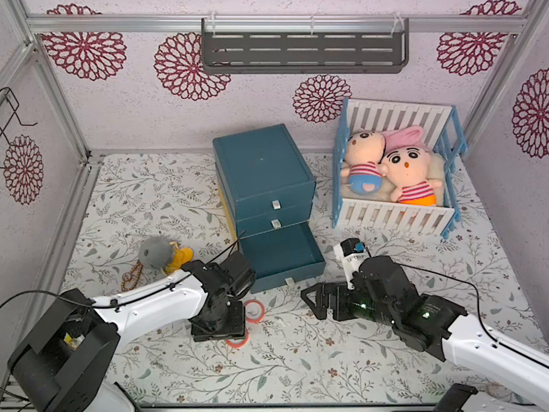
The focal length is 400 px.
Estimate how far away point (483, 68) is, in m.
1.082
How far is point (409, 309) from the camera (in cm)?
63.1
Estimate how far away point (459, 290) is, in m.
0.952
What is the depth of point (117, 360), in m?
0.851
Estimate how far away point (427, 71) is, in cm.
108.6
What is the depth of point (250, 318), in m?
0.904
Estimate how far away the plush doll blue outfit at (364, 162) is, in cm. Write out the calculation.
Edges: (360, 194), (367, 130)
True size ≈ 17.1 cm
Size in the image = sqrt((367 - 360)^2 + (194 - 130)^2) = 64 px
Distance = focal length * true size / size in the image = 400 * 17.1 / 64 = 106.9 cm
